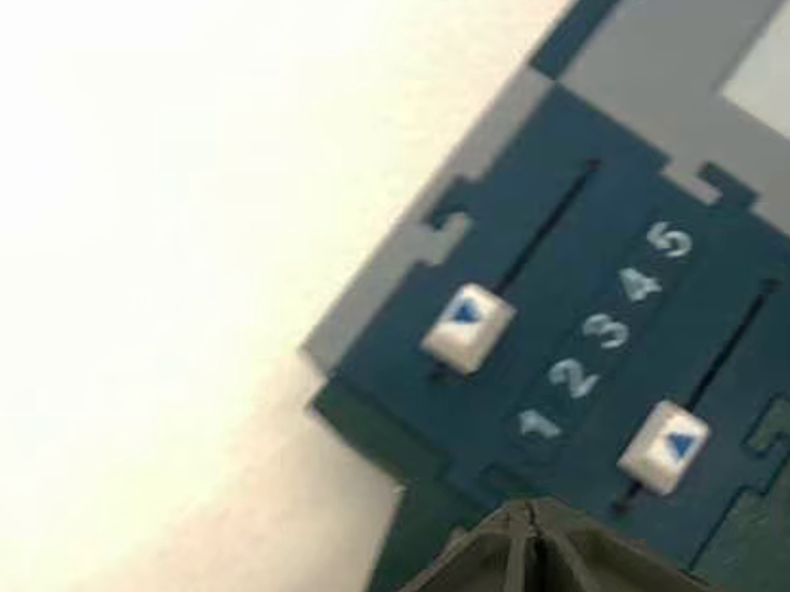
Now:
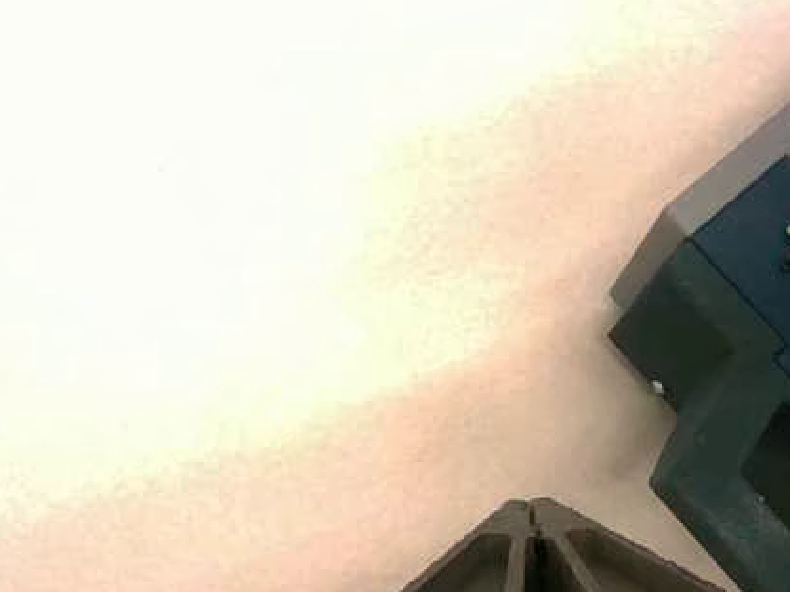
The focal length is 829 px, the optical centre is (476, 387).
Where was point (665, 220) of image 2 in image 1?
[303, 364]
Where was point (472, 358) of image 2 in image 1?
[224, 494]
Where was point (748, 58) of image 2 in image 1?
[448, 116]
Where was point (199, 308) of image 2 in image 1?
out of view
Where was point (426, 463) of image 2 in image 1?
out of view
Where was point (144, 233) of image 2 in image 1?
out of view
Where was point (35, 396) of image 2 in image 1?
out of view
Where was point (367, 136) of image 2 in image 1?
[74, 291]
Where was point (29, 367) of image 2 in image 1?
out of view
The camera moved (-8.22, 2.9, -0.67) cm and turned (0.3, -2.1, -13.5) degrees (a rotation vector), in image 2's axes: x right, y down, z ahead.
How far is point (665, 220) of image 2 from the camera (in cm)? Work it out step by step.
In image 1: (303, 364)
Lens distortion: small
Corrected for the turn = (303, 364) rotated by (-0.3, 2.1, 13.5) degrees = (344, 333)
Shift in x = 344 - 665 = -321 px
Pixels from centre = 344 - 476 = -132 px
Depth = (focal length * move right - pixels from centre * move ahead) / shift = (829 * (-8.22) - (-132) * (-0.67)) / (-321) = (-6814.38 - 88.44) / (-321) = -6902.82 / (-321) = 21.5 cm
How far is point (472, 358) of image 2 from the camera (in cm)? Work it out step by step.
In image 1: (224, 494)
Lens distortion: small
Corrected for the turn = (224, 494) rotated by (-0.3, 2.1, 13.5) degrees = (238, 440)
Shift in x = 238 - 472 = -234 px
Pixels from centre = 238 - 476 = -238 px
Depth = (focal length * move right - pixels from centre * move ahead) / shift = (829 * (-8.22) - (-238) * (-0.67)) / (-234) = (-6814.38 - 159.46) / (-234) = -6973.84 / (-234) = 29.8 cm
